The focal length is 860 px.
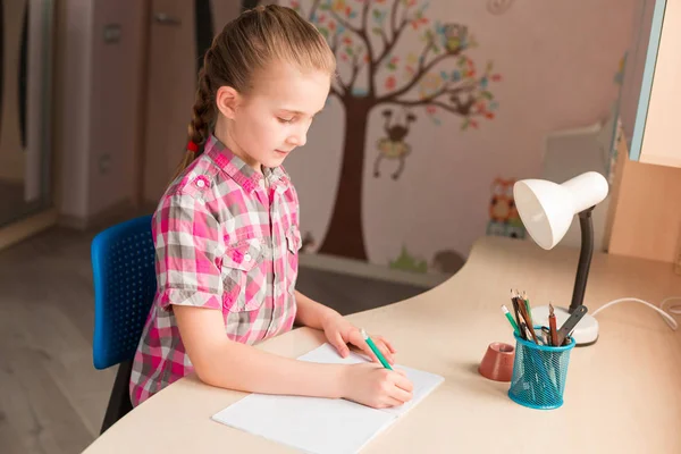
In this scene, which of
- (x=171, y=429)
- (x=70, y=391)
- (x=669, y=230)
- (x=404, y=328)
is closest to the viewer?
(x=171, y=429)

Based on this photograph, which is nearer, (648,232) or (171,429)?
(171,429)

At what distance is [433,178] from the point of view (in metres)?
3.91

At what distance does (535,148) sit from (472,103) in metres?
0.33

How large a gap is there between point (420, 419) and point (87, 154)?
137 inches

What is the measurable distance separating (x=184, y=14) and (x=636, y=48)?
295 centimetres

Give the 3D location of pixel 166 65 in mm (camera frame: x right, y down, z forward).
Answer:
(-931, -864, 4598)

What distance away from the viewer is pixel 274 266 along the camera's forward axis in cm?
151

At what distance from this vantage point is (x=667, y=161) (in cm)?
160

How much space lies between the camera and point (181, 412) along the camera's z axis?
1224 millimetres

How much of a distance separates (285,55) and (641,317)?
3.14 ft

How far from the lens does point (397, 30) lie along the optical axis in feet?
12.4

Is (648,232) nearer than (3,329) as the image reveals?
Yes

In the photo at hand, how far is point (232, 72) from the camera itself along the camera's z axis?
1398 millimetres

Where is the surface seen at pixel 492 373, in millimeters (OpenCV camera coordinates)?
(249, 241, 1413)

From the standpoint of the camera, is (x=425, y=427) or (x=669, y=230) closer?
(x=425, y=427)

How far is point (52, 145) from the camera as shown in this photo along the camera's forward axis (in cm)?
439

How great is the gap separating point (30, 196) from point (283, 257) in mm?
3082

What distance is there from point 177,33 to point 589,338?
11.3 feet

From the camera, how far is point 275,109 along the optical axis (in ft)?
4.48

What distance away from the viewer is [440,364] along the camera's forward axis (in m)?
1.46

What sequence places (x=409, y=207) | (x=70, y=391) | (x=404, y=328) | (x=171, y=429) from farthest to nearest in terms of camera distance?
1. (x=409, y=207)
2. (x=70, y=391)
3. (x=404, y=328)
4. (x=171, y=429)

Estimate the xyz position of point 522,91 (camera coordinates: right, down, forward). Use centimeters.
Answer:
(78, -58, 370)
